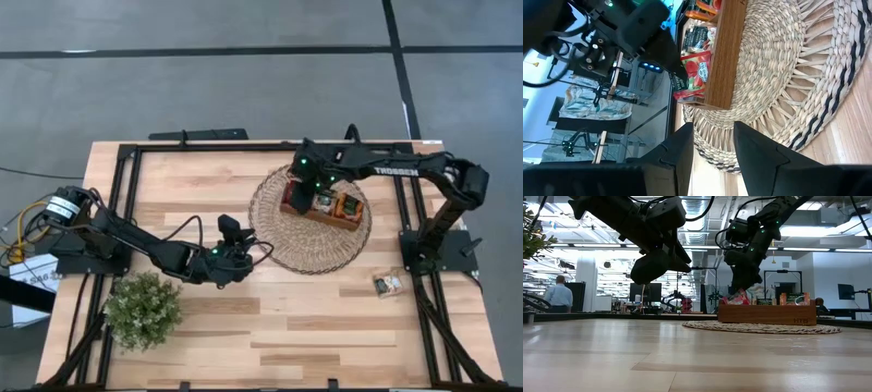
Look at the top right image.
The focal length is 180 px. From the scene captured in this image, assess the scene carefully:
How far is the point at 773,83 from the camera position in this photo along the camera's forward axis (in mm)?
230

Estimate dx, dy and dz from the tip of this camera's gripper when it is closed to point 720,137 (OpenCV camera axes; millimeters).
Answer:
(27, 44, 189)

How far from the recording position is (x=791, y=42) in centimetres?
22.2

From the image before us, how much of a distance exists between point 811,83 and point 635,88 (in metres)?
3.489

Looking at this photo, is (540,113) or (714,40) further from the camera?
(540,113)

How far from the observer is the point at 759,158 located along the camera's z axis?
7.0cm

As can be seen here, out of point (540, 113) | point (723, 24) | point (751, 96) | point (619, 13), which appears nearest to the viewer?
point (619, 13)

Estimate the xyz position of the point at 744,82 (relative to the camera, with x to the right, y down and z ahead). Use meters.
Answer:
(0.073, -0.027, 0.278)

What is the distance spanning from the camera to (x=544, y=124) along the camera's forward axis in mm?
3309

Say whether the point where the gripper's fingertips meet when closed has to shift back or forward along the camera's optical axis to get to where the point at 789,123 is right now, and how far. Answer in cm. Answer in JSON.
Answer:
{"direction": "forward", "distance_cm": 8.9}

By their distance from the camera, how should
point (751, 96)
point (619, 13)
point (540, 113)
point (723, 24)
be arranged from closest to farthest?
point (619, 13)
point (751, 96)
point (723, 24)
point (540, 113)

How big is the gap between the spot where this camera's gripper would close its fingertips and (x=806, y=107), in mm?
130

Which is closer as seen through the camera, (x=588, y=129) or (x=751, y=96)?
(x=751, y=96)

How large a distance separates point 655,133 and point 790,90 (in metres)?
3.037

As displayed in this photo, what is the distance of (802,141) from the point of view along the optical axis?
7.20 inches

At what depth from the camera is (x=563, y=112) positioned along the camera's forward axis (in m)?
3.467

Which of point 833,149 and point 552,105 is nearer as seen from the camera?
point 833,149

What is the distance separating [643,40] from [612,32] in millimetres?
68

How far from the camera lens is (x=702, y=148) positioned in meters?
0.335

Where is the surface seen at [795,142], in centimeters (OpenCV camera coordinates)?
(10.4, 4.6, 18.8)

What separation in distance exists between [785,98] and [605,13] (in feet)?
0.805

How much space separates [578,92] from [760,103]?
4.249 metres

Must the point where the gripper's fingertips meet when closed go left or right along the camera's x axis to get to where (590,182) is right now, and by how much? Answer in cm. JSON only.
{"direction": "left", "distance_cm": 3.2}

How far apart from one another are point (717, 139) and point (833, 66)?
7.75 inches

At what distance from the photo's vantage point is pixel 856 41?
0.533 ft

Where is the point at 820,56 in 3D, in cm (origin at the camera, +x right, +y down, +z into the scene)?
(13.1, -4.6, 18.6)

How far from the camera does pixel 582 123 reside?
357.6 centimetres
